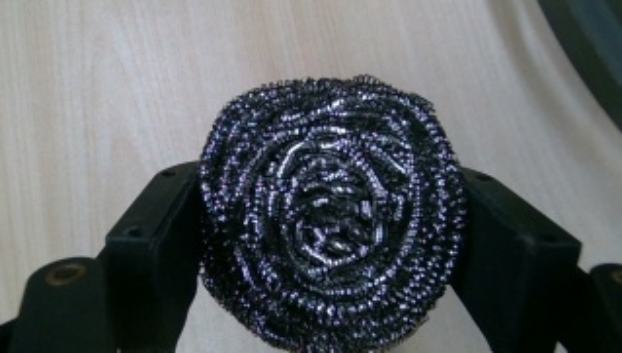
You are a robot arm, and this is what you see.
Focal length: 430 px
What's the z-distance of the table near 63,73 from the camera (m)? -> 0.164 m.
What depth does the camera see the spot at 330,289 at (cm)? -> 6.7 cm.
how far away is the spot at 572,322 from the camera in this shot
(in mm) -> 69 mm.
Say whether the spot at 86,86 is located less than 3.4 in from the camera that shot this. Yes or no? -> No.
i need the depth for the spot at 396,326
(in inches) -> 2.7 in.
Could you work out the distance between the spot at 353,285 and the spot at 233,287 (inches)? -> 0.8 in.
